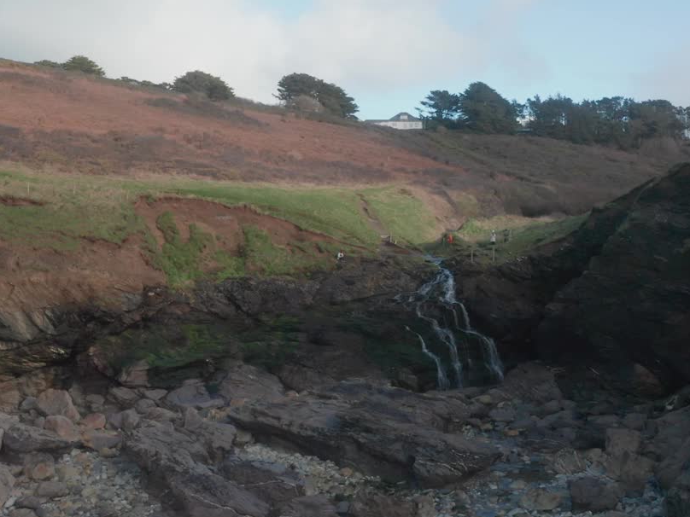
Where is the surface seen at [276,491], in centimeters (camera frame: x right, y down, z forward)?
(-105, 360, 1275)

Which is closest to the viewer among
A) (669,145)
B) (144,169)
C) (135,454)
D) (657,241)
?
(135,454)

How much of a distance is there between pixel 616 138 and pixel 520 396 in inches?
1632

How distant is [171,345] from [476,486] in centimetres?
848

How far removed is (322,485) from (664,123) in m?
48.8

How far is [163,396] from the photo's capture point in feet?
58.6

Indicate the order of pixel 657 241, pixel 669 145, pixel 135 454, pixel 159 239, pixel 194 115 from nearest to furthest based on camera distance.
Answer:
1. pixel 135 454
2. pixel 657 241
3. pixel 159 239
4. pixel 194 115
5. pixel 669 145

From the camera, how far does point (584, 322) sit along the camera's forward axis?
17698 mm

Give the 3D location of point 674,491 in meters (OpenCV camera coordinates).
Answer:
(4.65, 3.30, 11.34)

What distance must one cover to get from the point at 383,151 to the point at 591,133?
1770 centimetres

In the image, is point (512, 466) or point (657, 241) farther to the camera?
point (657, 241)

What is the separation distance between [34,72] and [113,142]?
44.8 ft

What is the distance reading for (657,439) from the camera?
13956mm

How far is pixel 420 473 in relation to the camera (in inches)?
521

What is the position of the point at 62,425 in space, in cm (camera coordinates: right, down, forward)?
(-508, 301, 1517)

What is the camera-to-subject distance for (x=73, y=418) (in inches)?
639

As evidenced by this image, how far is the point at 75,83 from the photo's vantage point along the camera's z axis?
144 ft

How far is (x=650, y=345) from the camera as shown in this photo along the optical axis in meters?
16.7

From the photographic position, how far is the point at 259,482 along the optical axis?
13.0 metres

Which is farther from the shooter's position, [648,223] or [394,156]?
[394,156]

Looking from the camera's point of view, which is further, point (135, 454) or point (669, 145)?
point (669, 145)

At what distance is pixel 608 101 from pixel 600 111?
5.85ft

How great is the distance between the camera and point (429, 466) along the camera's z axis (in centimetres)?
1329
